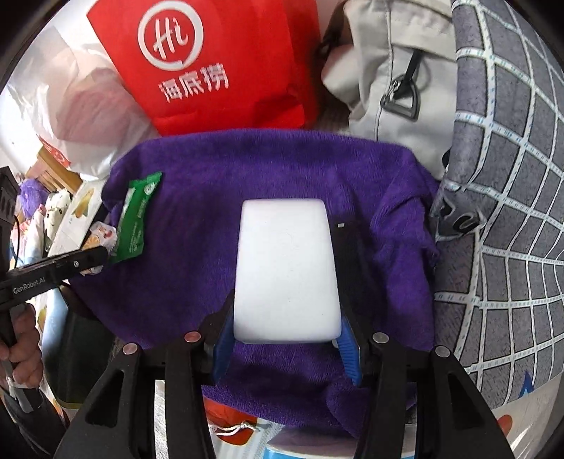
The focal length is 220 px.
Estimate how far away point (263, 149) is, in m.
0.192
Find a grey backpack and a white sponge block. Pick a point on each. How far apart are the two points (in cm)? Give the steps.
Grey backpack: pixel (394, 70), depth ≈ 11.9 cm
White sponge block: pixel (285, 268), depth ≈ 10.7 cm
Difference across the image ≈ 17.4 cm
Depth difference = 11.9 - 10.7 = 1.2 cm
Total distance = √(difference across the image² + depth difference²) = √(17.4² + 1.2²) = 17.4 cm
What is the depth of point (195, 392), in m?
0.046
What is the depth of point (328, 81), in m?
0.162
